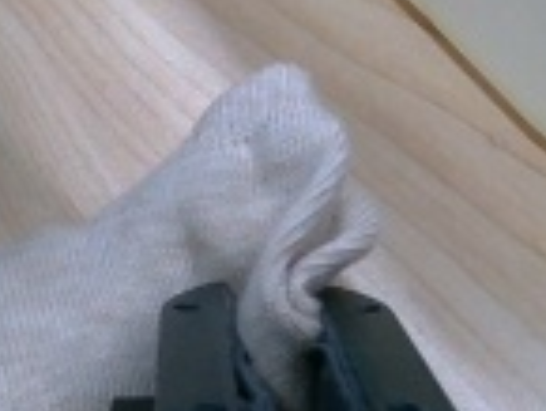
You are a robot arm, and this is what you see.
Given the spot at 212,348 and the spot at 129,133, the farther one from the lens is the spot at 129,133.
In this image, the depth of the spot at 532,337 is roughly 5in.
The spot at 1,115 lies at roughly 6in from the camera.
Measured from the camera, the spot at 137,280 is 4in away.
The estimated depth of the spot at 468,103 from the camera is 6in.
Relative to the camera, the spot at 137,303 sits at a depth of 4in.
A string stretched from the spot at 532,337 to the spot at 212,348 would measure 3in.
